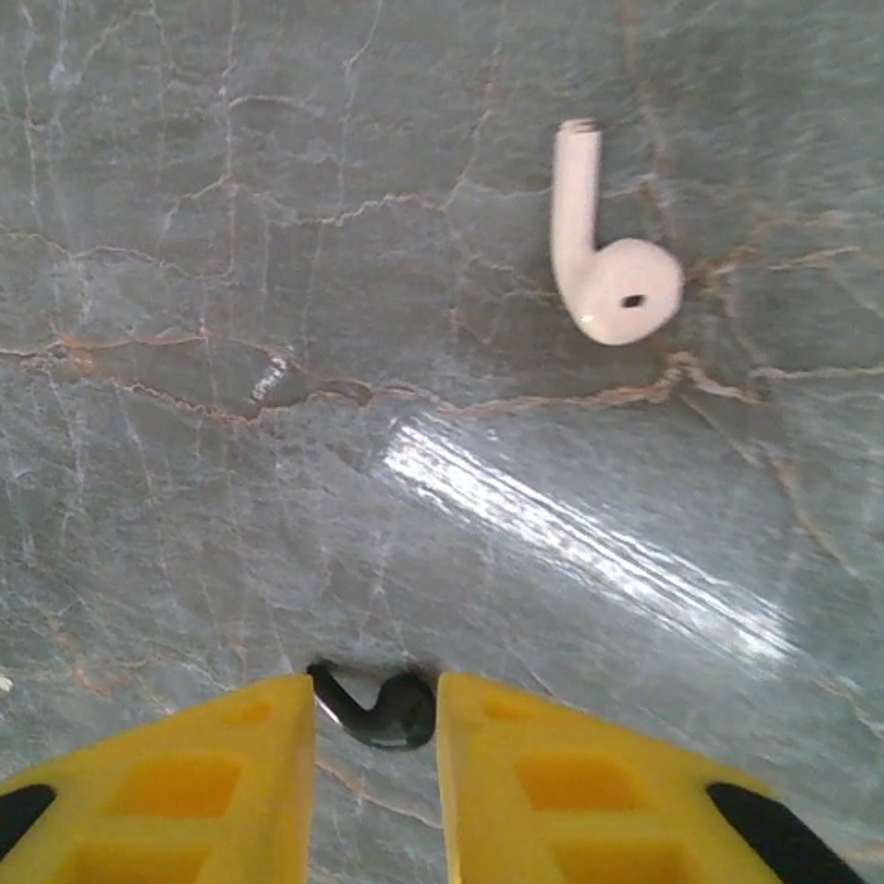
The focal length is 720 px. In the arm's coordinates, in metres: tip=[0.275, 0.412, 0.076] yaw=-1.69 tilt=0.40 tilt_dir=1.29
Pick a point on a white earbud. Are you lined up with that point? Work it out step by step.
White earbud: at (621, 290)
Where the gripper would land: (482, 521)
Error right in the picture ≈ 0.020 m
Error up in the picture ≈ 0.048 m
Picture right, in the arm's axes = (cos(yaw), sin(yaw)) = (cos(-1.69), sin(-1.69)) = (-0.119, -0.993)
Picture up, in the arm's axes = (-sin(yaw), cos(yaw)) = (0.993, -0.119)
Move = error right × picture right + error up × picture up = 0.020 × (-0.119, -0.993) + 0.048 × (0.993, -0.119) = (0.045, -0.026) m
New position = tip + move = (0.275, 0.412) + (0.045, -0.026) = (0.320, 0.386) m
Length of the move = √(0.045² + (-0.026)²) = 0.052 m
Lined up (within 0.02 m)? 0.052 ≥ 0.02, so no
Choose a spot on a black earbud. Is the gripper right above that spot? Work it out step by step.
Black earbud: at (400, 719)
Where the gripper would land: (482, 521)
Error right in the picture ≈ -0.013 m
Error up in the picture ≈ -0.047 m
Picture right, in the arm's axes = (cos(yaw), sin(yaw)) = (cos(-1.69), sin(-1.69)) = (-0.119, -0.993)
Picture up, in the arm's axes = (-sin(yaw), cos(yaw)) = (0.993, -0.119)
Move = error right × picture right + error up × picture up = -0.013 × (-0.119, -0.993) + (-0.047) × (0.993, -0.119) = (-0.045, 0.019) m
New position = tip + move = (0.275, 0.412) + (-0.045, 0.019) = (0.230, 0.431) m
Length of the move = √((-0.045)² + 0.019²) = 0.049 m
Lined up (within 0.02 m)? 0.049 ≥ 0.02, so no
